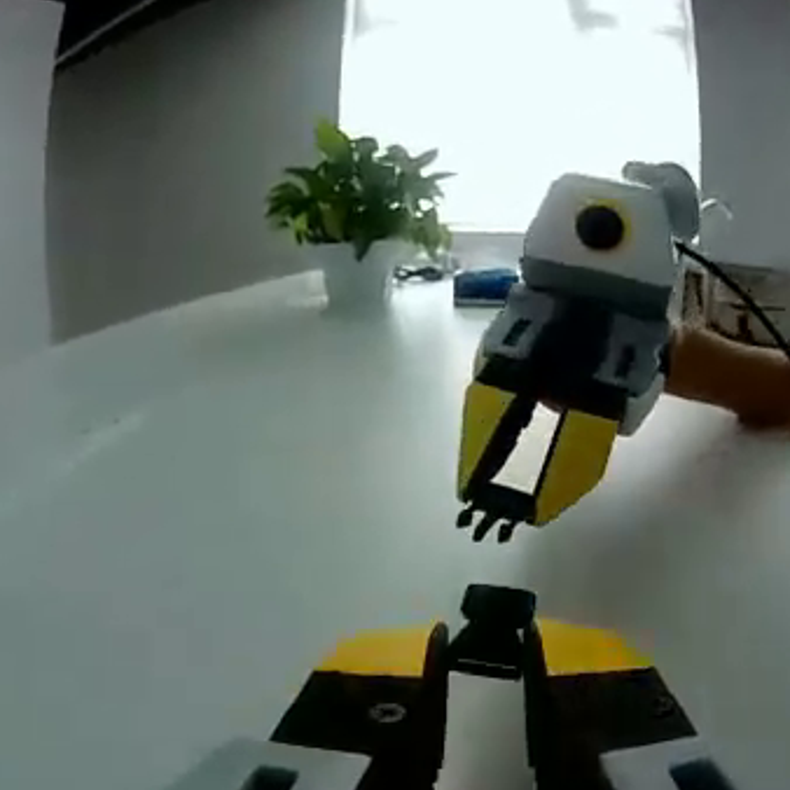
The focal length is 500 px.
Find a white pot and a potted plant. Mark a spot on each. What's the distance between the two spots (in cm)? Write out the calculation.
White pot: at (358, 286), depth ≈ 92.1 cm
Potted plant: at (358, 204), depth ≈ 86.0 cm
Gap across the image ≈ 14.6 cm
Depth gap = 92.1 - 86.0 = 6.1 cm
Total distance = √(gap across the image² + depth gap²) = √(14.6² + 6.1²) = 15.8 cm
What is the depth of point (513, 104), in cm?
209.3
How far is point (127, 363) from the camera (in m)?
0.583
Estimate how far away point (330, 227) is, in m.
0.860
